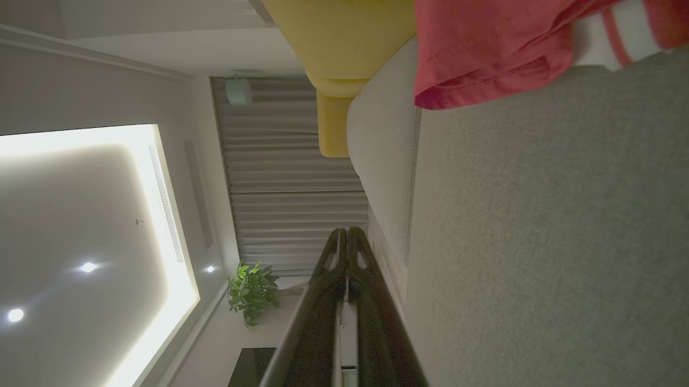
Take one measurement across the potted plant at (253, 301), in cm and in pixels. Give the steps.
Real span ≈ 72.7 cm
Opposite edges: (252, 268), (254, 325)
Span in the image = √((254 − 252)² + (325 − 268)²) = 57 px
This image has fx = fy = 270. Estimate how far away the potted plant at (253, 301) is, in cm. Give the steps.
Distance = focal length × real span ÷ span in the image = 270 × 72.7 ÷ 57 = 344.4 cm
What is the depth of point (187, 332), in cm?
318.8
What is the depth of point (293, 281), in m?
4.195
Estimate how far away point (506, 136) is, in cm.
18.4
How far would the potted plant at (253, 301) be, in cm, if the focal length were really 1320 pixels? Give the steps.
Distance = focal length × real span ÷ span in the image = 1320 × 72.7 ÷ 57 = 1683.6 cm
